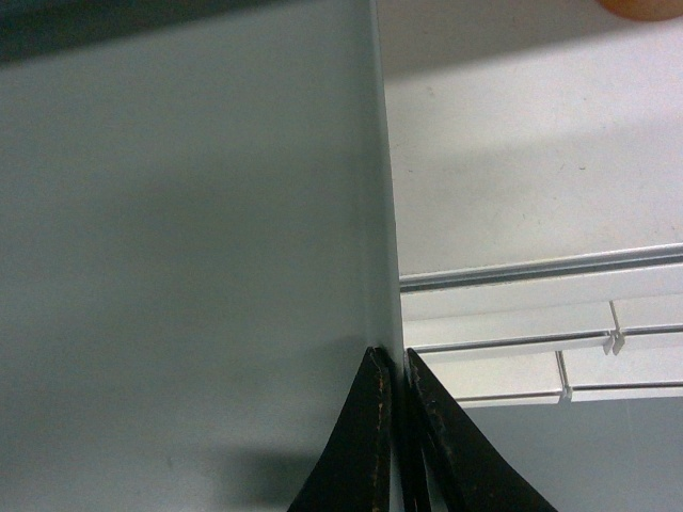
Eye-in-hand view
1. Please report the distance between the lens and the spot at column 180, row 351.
Approximately 11.6 cm
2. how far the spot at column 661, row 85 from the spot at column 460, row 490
Approximately 26.0 cm
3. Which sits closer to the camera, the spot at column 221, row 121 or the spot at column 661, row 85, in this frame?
The spot at column 221, row 121
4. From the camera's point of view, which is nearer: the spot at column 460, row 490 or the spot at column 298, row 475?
The spot at column 460, row 490
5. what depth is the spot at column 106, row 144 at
Approximately 14.3 cm
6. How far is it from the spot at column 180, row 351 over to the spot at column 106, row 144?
Approximately 7.8 cm
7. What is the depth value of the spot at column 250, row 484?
Approximately 10.1 cm
